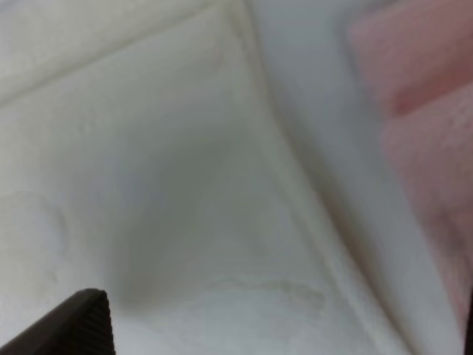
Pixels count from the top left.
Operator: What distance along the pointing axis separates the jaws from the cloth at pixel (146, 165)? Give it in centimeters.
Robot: About 0.9 cm.
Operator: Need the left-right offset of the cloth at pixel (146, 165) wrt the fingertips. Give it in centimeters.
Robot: Should be 3.3 cm left.
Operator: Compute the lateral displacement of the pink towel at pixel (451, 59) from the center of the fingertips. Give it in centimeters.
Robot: 3.2 cm right or so.
